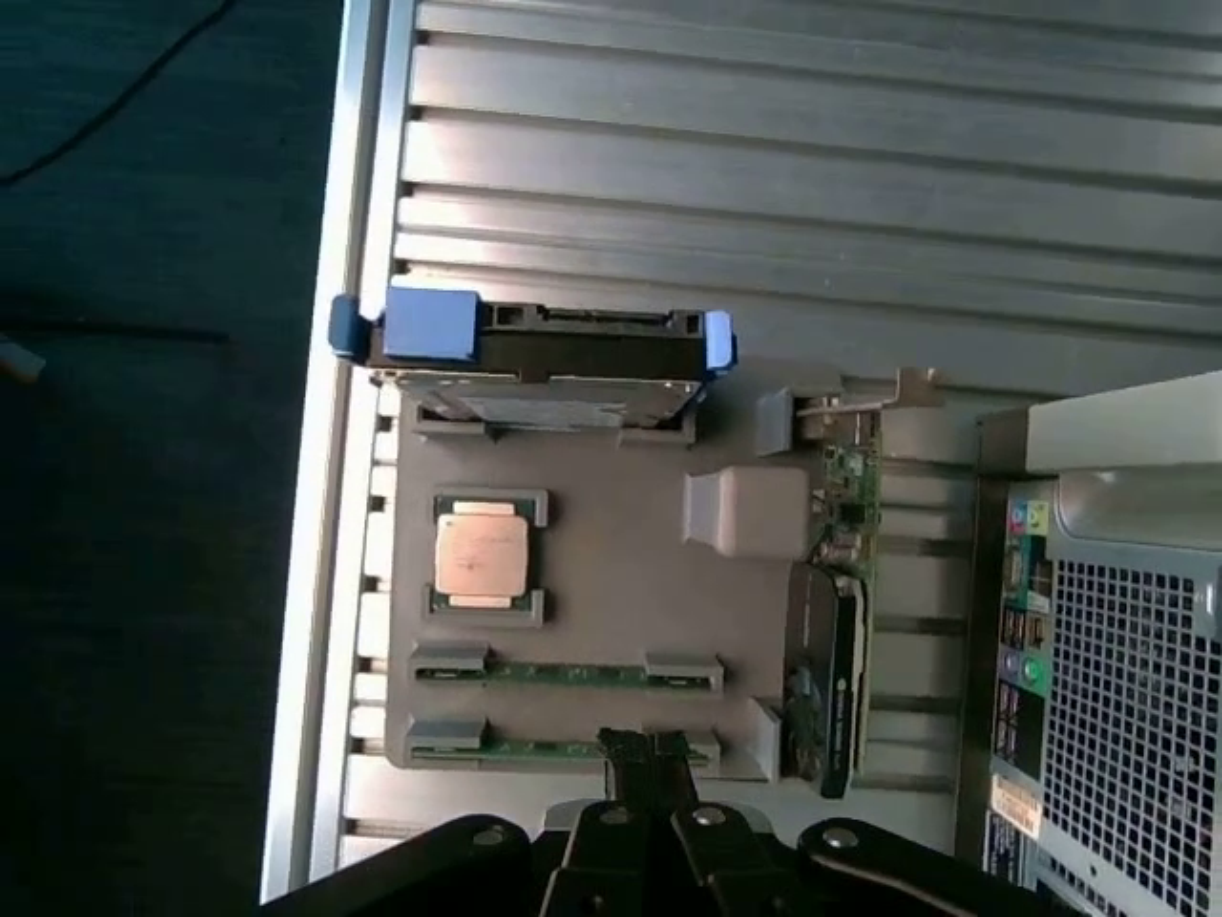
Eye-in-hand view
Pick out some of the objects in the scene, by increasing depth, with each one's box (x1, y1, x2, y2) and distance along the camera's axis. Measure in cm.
green RAM stick: [412, 737, 708, 764], 35.0 cm
CPU processor: [424, 487, 548, 627], 35.1 cm
green RAM stick: [414, 659, 714, 692], 35.4 cm
gray plastic tray: [386, 361, 829, 779], 36.6 cm

